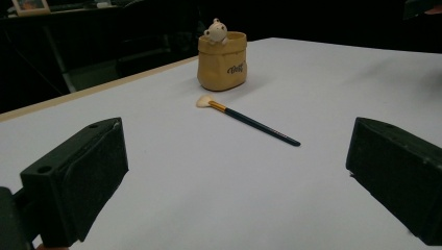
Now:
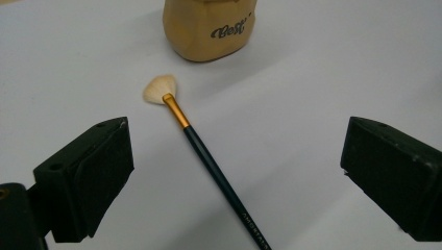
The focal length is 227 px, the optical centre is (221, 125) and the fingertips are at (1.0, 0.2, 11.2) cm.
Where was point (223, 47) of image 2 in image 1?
[234, 79]
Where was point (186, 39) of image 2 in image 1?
[213, 76]
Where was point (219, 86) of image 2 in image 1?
[236, 97]
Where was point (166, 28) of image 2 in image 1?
[199, 78]
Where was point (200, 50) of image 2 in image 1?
[222, 81]
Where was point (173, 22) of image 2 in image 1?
[206, 70]
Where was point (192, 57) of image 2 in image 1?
[218, 87]
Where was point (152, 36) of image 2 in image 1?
[192, 87]
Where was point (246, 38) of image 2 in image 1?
[244, 76]
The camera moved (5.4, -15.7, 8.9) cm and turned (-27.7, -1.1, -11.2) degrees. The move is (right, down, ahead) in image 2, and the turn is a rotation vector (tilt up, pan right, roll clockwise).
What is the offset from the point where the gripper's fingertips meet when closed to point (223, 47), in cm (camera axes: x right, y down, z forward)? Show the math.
Match in image 1: (234, 79)
Lens distortion: small
With the camera's turn undone = (234, 79) rotated by (27.7, 1.1, 11.2) degrees = (266, -54)
Parallax in y = -54 − 47 = -101 px
Pixels from centre = -54 − 125 = -179 px
Depth = (focal length × move down − pixels from centre × move ahead) / parallax = (227 × (-15.7) − (-179) × 8.9) / (-101) = (-3563.9 − (-1593.1)) / (-101) = -1970.8 / (-101) = 19.5 cm
Right of the camera = (x − centre x) × depth / focal length = (223 − 221) × 19.5 / 227 = 0.2 cm
Down from the camera = (y − centre y) × depth / focal length = (47 − 125) × 19.5 / 227 = -6.7 cm
Offset = (right, down, depth) − fingertips = (0.2, -6.7, 19.5) − (1.0, 0.2, 11.2) = (-0.8, -6.9, 8.3) cm
Would closing now pinch that exact spot? no
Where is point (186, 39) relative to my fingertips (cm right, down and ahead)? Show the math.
Match in image 1: (213, 76)
Lens distortion: small
With the camera's turn undone = (213, 76) rotated by (27.7, 1.1, 11.2) degrees = (241, -64)
Parallax in y = -64 − 39 = -103 px
Pixels from centre = -64 − 125 = -189 px
Depth = (focal length × move down − pixels from centre × move ahead) / parallax = (227 × (-15.7) − (-189) × 8.9) / (-103) = (-3563.9 − (-1682.1)) / (-103) = -1881.8 / (-103) = 18.3 cm
Right of the camera = (x − centre x) × depth / focal length = (186 − 221) × 18.3 / 227 = -2.8 cm
Down from the camera = (y − centre y) × depth / focal length = (39 − 125) × 18.3 / 227 = -6.9 cm
Offset = (right, down, depth) − fingertips = (-2.8, -6.9, 18.3) − (1.0, 0.2, 11.2) = (-3.8, -7.1, 7.1) cm
Would closing now pinch that exact spot? no
